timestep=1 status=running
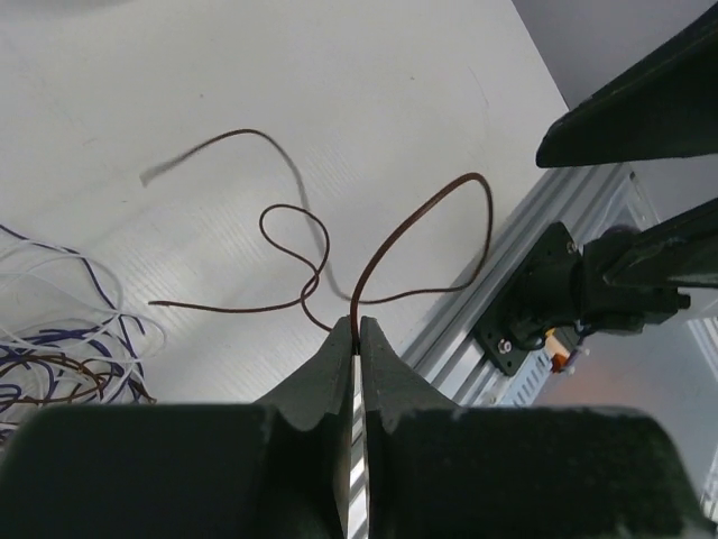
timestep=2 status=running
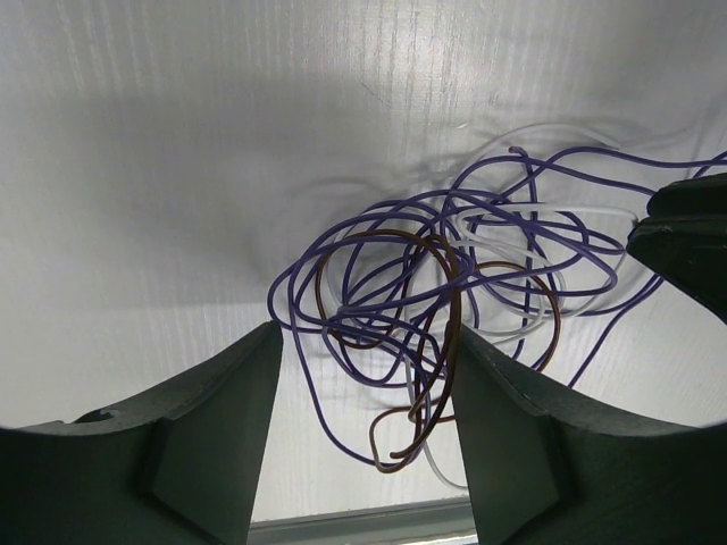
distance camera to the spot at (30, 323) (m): 0.15
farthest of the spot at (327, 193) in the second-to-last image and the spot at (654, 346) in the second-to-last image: spot at (654, 346) in the second-to-last image
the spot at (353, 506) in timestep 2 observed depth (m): 0.24
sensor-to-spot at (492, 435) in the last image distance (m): 0.10
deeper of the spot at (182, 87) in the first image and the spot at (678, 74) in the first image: spot at (182, 87) in the first image
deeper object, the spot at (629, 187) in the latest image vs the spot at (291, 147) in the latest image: spot at (629, 187) in the latest image
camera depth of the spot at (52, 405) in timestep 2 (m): 0.17
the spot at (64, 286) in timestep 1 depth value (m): 0.27
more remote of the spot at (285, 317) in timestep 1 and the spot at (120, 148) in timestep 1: spot at (285, 317) in timestep 1
